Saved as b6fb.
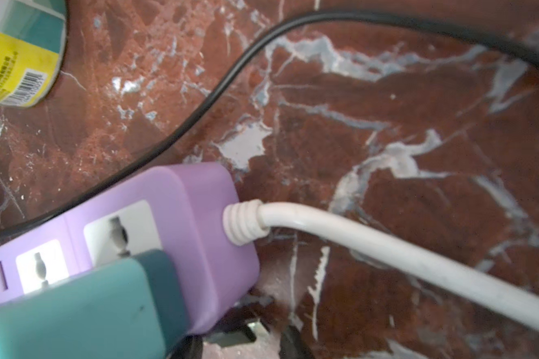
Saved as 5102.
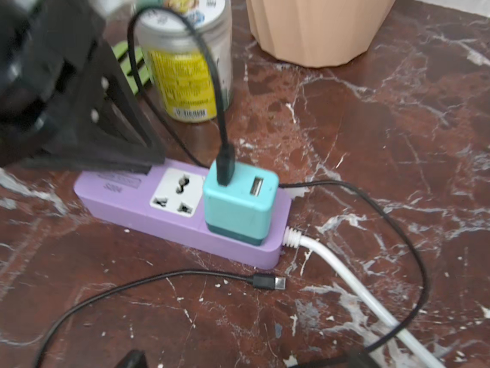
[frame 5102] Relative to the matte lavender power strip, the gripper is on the right.
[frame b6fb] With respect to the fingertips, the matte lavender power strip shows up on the left side of the frame.
